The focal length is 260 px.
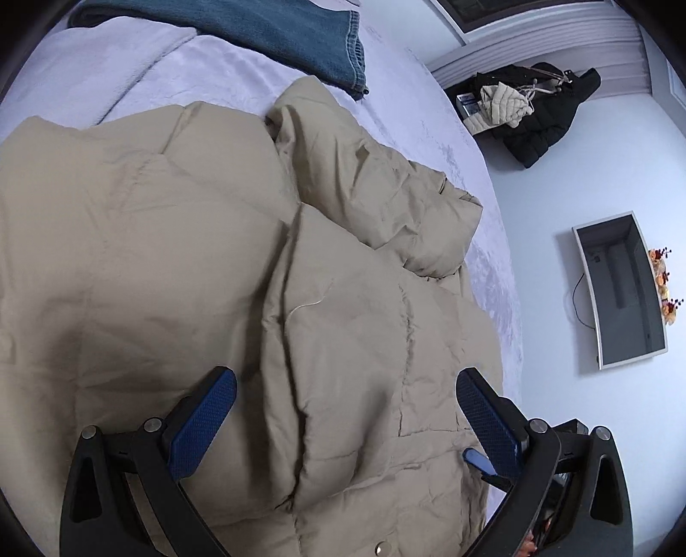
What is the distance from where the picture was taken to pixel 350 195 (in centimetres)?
14.8

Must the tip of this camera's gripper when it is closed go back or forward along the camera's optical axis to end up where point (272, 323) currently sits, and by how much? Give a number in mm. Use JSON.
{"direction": "back", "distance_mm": 29}

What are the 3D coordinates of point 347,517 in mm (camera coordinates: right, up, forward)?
(1, -139, 120)

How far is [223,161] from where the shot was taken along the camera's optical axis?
10.9cm

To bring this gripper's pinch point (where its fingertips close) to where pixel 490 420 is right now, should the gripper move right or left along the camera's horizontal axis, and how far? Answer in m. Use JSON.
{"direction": "right", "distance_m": 0.050}

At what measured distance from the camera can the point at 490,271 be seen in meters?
0.511

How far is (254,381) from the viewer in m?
0.108

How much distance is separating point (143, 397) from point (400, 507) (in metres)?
0.188

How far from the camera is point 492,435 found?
2.78 inches

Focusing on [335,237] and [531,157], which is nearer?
[335,237]

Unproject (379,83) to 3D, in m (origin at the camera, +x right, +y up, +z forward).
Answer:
(0.064, 0.395, 0.382)

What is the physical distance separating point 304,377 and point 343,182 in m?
0.110

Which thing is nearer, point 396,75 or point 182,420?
point 182,420

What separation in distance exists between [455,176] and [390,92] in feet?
0.797

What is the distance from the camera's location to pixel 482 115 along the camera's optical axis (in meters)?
0.922

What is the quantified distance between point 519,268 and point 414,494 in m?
1.299

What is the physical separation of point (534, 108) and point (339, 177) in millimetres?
1349

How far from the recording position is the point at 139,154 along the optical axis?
0.243 feet

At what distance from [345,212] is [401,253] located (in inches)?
2.36

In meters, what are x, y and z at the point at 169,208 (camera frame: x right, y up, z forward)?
(-0.071, 0.034, 0.086)

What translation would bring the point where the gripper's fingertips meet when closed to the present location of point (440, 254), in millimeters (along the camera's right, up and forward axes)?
(82, 68, 84)

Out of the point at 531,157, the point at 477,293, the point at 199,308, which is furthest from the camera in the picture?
the point at 531,157

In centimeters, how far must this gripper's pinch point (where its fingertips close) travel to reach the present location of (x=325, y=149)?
12.3

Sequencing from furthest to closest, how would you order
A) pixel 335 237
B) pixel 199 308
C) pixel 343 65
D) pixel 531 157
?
pixel 531 157
pixel 343 65
pixel 335 237
pixel 199 308

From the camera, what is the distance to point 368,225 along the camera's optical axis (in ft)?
0.521

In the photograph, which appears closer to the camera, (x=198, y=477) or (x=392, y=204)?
(x=198, y=477)

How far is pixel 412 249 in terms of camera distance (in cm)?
19.3
